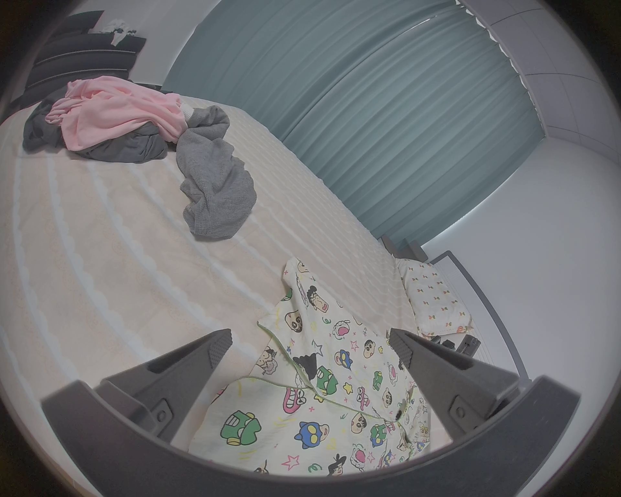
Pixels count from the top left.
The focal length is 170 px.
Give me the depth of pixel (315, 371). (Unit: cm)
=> Maybe 22.0 centimeters.
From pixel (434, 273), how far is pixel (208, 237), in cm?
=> Roughly 146.3 centimeters in a straight line.
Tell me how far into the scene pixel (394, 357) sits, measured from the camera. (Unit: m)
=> It's 0.406 meters away.
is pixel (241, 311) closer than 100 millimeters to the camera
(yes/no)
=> no
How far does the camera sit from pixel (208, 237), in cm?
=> Maybe 25.3 centimeters.
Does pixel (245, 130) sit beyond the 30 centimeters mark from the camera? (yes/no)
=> yes
